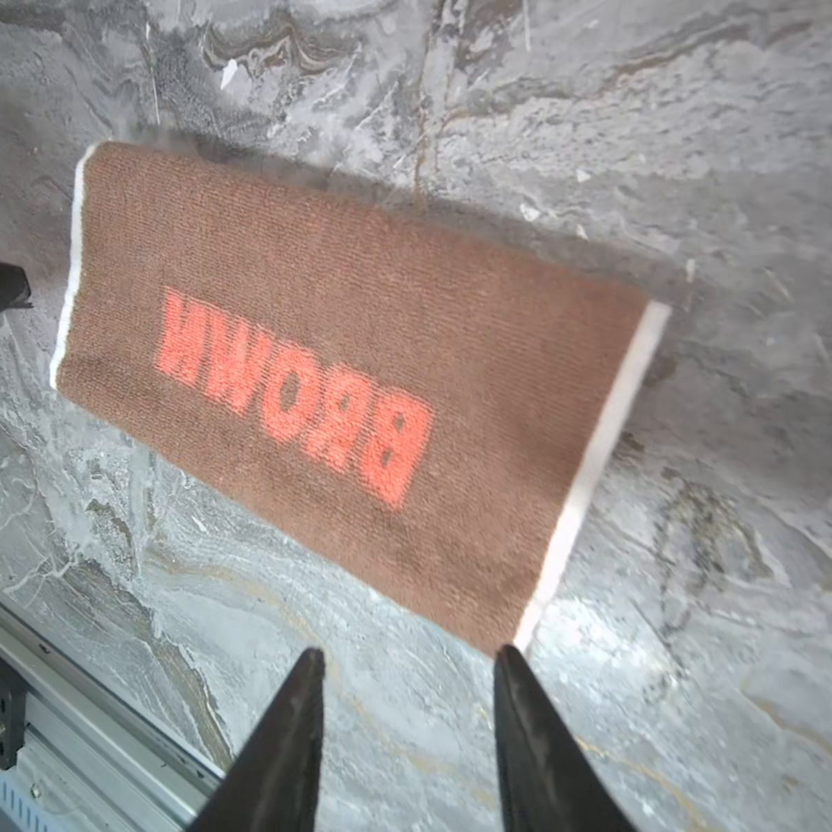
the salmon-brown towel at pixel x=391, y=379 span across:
12.5 centimeters
